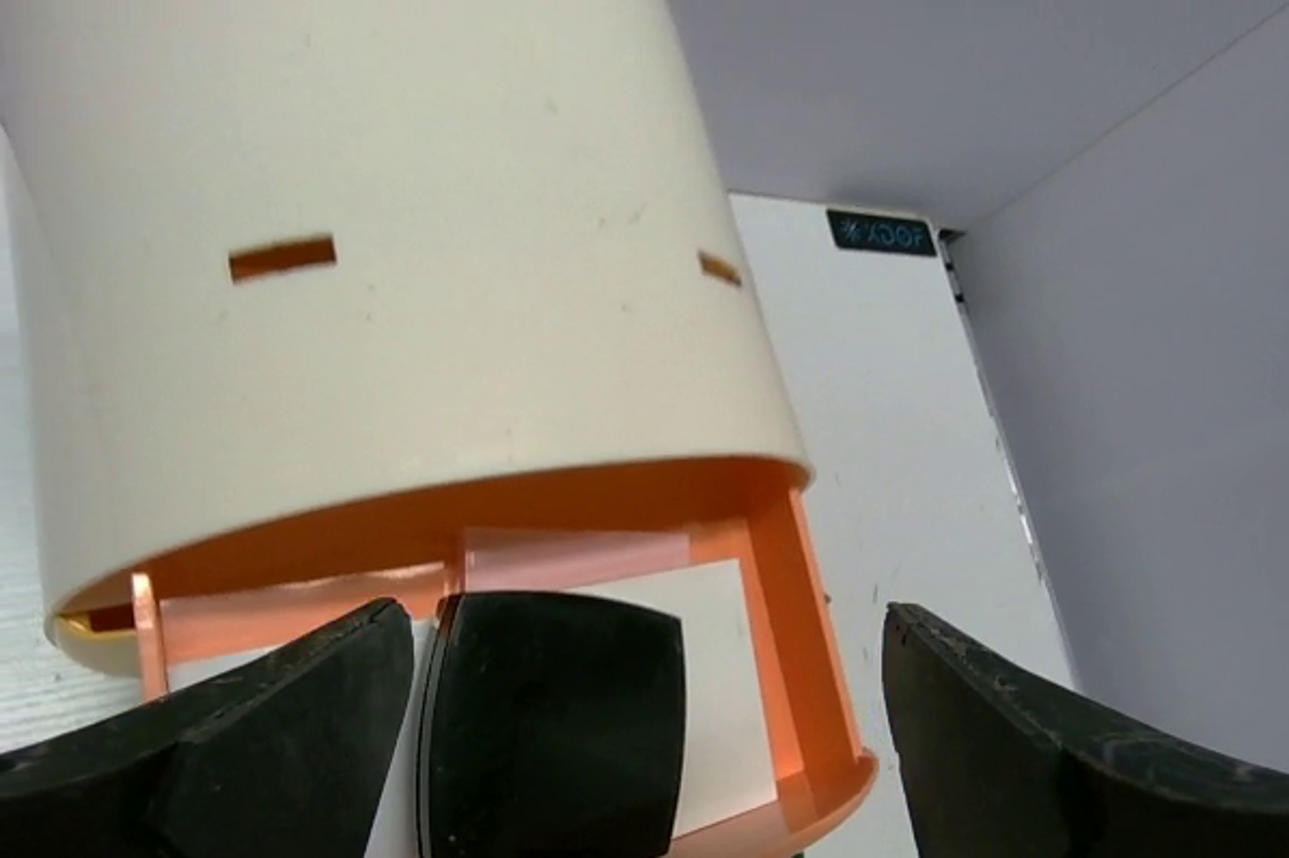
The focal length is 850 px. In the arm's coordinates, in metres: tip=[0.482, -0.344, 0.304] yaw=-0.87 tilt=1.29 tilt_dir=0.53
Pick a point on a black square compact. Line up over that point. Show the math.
Black square compact: at (552, 734)
Going straight down, the gripper lands at: (514, 678)
Error right in the picture ≈ 0.010 m
Error up in the picture ≈ -0.013 m
Picture right, in the arm's axes = (cos(yaw), sin(yaw)) = (cos(-0.87), sin(-0.87)) = (0.645, -0.764)
Picture up, in the arm's axes = (-sin(yaw), cos(yaw)) = (0.764, 0.645)
Move = error right × picture right + error up × picture up = 0.010 × (0.645, -0.764) + (-0.013) × (0.764, 0.645) = (-0.003, -0.016) m
Target = tip + move = (0.482, -0.344) + (-0.003, -0.016) = (0.479, -0.360) m
Length of the move = √((-0.003)² + (-0.016)²) = 0.016 m
Lined up to begin with (within 0.02 m)? 0.016 < 0.02, so yes
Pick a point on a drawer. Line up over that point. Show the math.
Drawer: at (830, 690)
Going straight down, the gripper lands at: (514, 678)
Error right in the picture ≈ 0.113 m
Error up in the picture ≈ 0.010 m
Picture right, in the arm's axes = (cos(yaw), sin(yaw)) = (cos(-0.87), sin(-0.87)) = (0.645, -0.764)
Picture up, in the arm's axes = (-sin(yaw), cos(yaw)) = (0.764, 0.645)
Move = error right × picture right + error up × picture up = 0.113 × (0.645, -0.764) + 0.010 × (0.764, 0.645) = (0.081, -0.080) m
Target = tip + move = (0.482, -0.344) + (0.081, -0.080) = (0.563, -0.424) m
Length of the move = √(0.081² + (-0.080)²) = 0.114 m
Lined up to begin with (within 0.02 m)? 0.114 ≥ 0.02, so no
